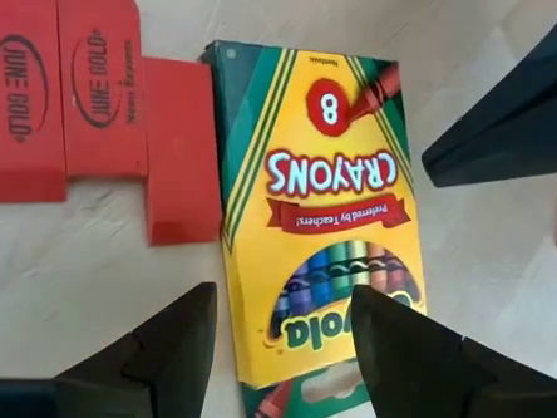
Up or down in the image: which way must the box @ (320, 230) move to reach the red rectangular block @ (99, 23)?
up
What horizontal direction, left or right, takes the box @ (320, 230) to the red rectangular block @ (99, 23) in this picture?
left
